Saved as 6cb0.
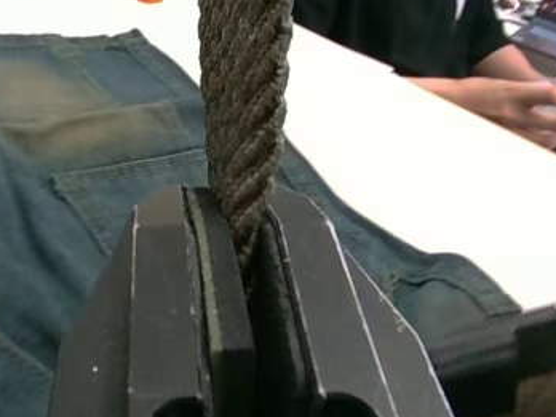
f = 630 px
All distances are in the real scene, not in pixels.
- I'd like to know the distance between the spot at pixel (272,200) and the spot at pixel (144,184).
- 27.1 centimetres
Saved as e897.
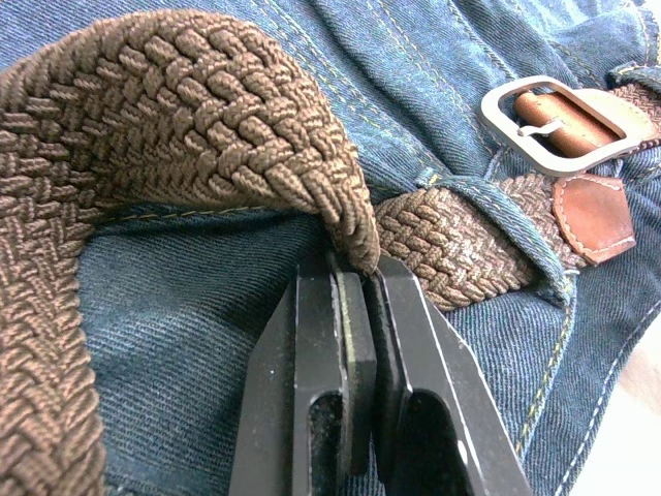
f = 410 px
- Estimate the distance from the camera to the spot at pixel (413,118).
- 12.7 centimetres
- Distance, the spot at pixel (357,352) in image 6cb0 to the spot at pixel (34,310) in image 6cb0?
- 20.6 centimetres
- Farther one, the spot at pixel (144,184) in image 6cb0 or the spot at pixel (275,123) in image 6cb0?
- the spot at pixel (144,184) in image 6cb0
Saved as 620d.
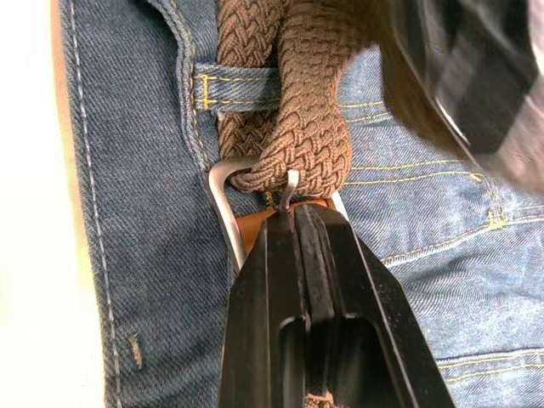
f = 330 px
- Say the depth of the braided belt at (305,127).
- 9.8 centimetres
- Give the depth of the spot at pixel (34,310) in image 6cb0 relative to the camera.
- 23.8 centimetres
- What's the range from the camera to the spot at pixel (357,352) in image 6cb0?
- 6.3 centimetres
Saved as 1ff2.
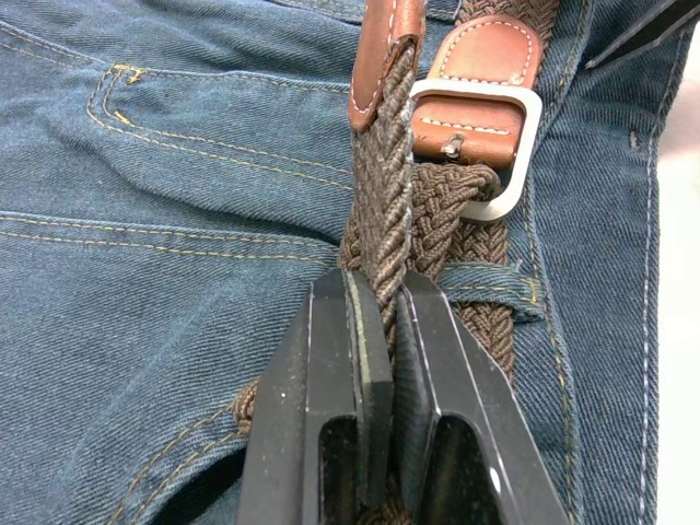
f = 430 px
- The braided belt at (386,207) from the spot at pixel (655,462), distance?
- 8.5 centimetres
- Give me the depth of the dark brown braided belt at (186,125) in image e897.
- 7.1 centimetres
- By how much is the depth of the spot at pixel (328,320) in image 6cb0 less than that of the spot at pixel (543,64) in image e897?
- 9.7 centimetres
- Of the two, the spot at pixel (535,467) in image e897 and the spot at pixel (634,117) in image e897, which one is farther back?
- the spot at pixel (634,117) in image e897
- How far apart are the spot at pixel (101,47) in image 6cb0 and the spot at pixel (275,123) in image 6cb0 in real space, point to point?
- 45.3 centimetres
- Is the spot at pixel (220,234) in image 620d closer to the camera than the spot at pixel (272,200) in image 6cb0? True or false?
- false
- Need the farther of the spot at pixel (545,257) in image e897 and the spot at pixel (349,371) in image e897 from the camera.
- the spot at pixel (545,257) in image e897
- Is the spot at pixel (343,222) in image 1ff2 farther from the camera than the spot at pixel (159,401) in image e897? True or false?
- true
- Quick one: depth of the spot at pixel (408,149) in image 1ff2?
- 7.9 centimetres
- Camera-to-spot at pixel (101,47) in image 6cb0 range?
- 48.8 centimetres
